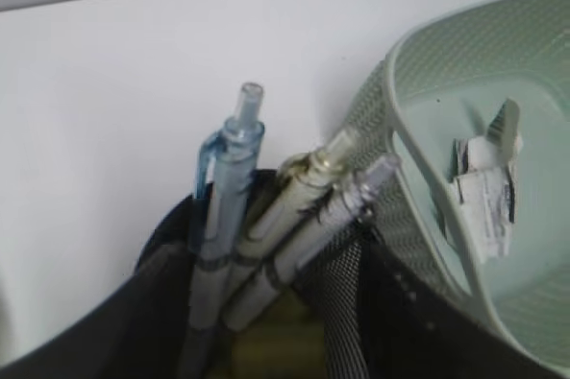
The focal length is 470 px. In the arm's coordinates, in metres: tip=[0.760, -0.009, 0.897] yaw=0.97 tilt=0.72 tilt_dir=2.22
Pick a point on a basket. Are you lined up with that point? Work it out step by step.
Basket: pixel (455, 130)
Spot straight below the gripper: (236, 279)
Gap right in the picture ≈ 0.153 m
Gap up in the picture ≈ 0.097 m
Picture right, in the arm's axes = (cos(yaw), sin(yaw)) = (cos(0.97), sin(0.97)) = (0.565, 0.825)
Picture up, in the arm's axes = (-sin(yaw), cos(yaw)) = (-0.825, 0.565)
Move = gap right × picture right + gap up × picture up = 0.153 × (0.565, 0.825) + 0.097 × (-0.825, 0.565) = (0.006, 0.181) m
Goal = tip + move = (0.760, -0.009) + (0.006, 0.181) = (0.766, 0.172) m
Length of the move = √(0.006² + 0.181²) = 0.181 m
Lined up (within 0.02 m)? 0.181 ≥ 0.02, so no
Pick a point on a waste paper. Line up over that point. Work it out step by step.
Waste paper: pixel (483, 191)
Spot straight below the gripper: (236, 279)
Gap right in the picture ≈ 0.153 m
Gap up in the picture ≈ 0.054 m
Picture right, in the arm's axes = (cos(yaw), sin(yaw)) = (cos(0.97), sin(0.97)) = (0.565, 0.825)
Picture up, in the arm's axes = (-sin(yaw), cos(yaw)) = (-0.825, 0.565)
Move = gap right × picture right + gap up × picture up = 0.153 × (0.565, 0.825) + 0.054 × (-0.825, 0.565) = (0.042, 0.157) m
Goal = tip + move = (0.760, -0.009) + (0.042, 0.157) = (0.802, 0.148) m
Length of the move = √(0.042² + 0.157²) = 0.163 m
Lined up before the move (within 0.02 m)? 0.163 ≥ 0.02, so no
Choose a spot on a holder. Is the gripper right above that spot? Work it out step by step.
Holder: pixel (339, 322)
Spot straight below the gripper: (236, 279)
Gap right in the picture ≈ 0.034 m
Gap up in the picture ≈ -0.013 m
Picture right, in the arm's axes = (cos(yaw), sin(yaw)) = (cos(0.97), sin(0.97)) = (0.565, 0.825)
Picture up, in the arm's axes = (-sin(yaw), cos(yaw)) = (-0.825, 0.565)
Move = gap right × picture right + gap up × picture up = 0.034 × (0.565, 0.825) + (-0.013) × (-0.825, 0.565) = (0.030, 0.021) m
Goal = tip + move = (0.760, -0.009) + (0.030, 0.021) = (0.790, 0.012) m
Length of the move = √(0.030² + 0.021²) = 0.037 m
Lined up (within 0.02 m)? 0.037 ≥ 0.02, so no
